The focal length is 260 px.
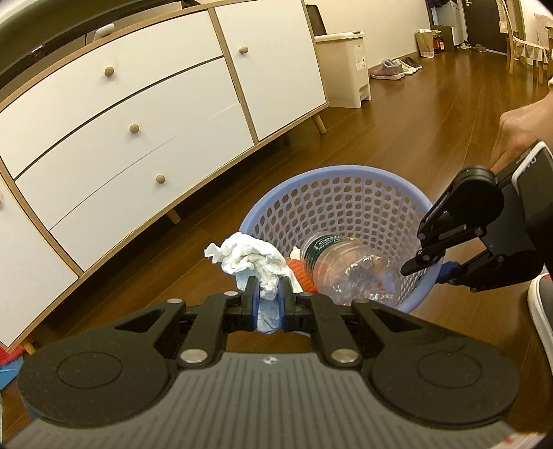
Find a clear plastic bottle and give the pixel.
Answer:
(340,267)

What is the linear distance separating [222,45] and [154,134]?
0.308 metres

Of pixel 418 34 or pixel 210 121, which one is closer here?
pixel 210 121

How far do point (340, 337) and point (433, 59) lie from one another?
3044mm

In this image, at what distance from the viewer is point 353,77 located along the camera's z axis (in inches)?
41.77

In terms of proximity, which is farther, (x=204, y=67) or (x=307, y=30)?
(x=307, y=30)

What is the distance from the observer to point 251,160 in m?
0.979

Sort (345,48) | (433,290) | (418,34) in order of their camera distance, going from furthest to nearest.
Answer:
(418,34) > (345,48) > (433,290)

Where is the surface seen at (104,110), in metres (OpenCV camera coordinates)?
(-0.372, -0.245, 0.437)

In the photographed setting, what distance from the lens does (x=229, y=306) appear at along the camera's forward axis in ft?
0.335

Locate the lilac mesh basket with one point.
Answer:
(345, 176)

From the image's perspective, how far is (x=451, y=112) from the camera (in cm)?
92.2

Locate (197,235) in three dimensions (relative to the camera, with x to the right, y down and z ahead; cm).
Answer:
(-21.5, 4.1, 71.0)

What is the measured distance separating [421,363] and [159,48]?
2.232 ft

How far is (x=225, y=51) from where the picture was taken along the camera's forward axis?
0.581 m

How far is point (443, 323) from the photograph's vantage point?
0.343m

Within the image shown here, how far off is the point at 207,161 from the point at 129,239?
0.294 metres

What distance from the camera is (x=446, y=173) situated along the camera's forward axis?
630mm

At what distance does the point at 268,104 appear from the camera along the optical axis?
74.2 cm
